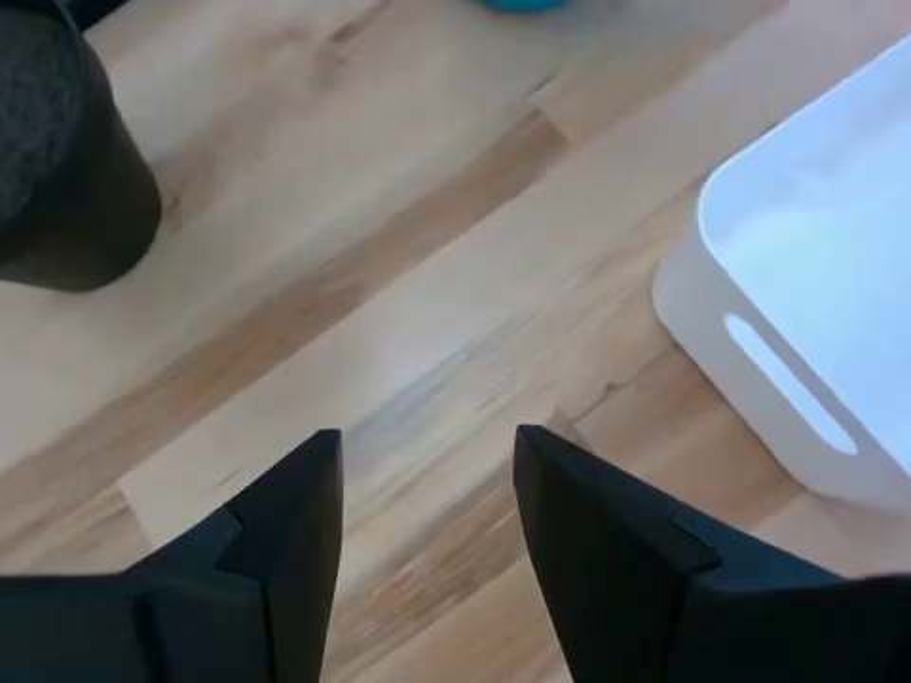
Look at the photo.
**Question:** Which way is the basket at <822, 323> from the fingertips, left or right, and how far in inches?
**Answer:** Right 7.7 inches

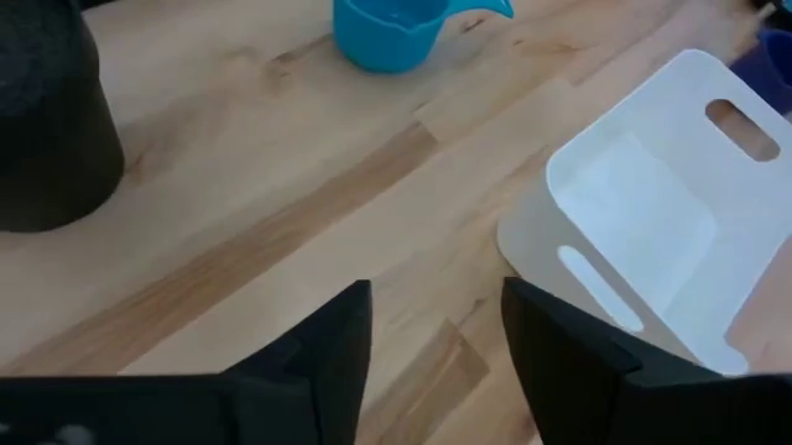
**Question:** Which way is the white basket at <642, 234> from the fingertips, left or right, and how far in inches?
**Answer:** Right 7.3 inches

